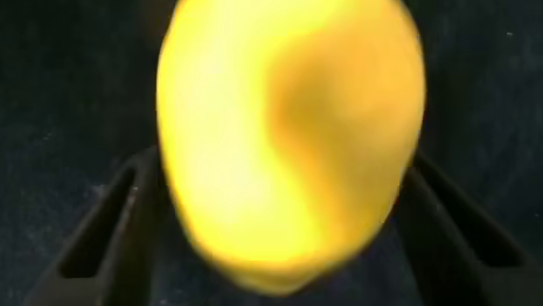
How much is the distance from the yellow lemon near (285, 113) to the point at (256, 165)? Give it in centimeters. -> About 1.1 cm
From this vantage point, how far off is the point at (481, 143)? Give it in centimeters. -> About 15.0 cm
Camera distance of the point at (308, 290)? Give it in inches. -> About 5.6 in
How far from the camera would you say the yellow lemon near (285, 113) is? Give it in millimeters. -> About 68 mm
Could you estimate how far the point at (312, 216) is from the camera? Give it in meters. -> About 0.073 m
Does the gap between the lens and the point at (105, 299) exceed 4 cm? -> Yes
